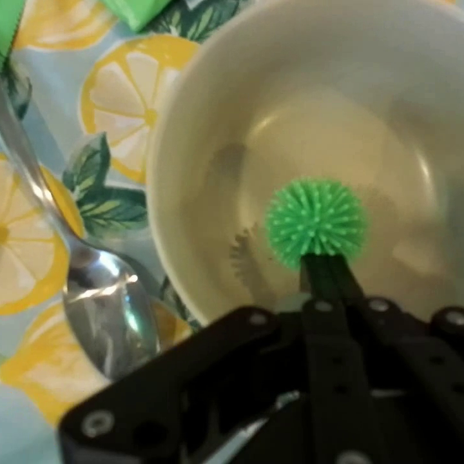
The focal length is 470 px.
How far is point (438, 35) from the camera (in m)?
0.18
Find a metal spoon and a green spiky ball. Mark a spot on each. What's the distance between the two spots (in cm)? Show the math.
Metal spoon: at (108, 310), depth: about 21.2 cm
Green spiky ball: at (314, 221), depth: about 17.3 cm
Difference in the image plane: about 9.5 cm
Depth difference = 21.2 - 17.3 = 3.9 cm
Distance = sqrt(difference in the image plane^2 + depth difference^2) = sqrt(9.5^2 + 3.9^2) = 10.3 cm
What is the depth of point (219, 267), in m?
0.20
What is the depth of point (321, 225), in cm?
17.2
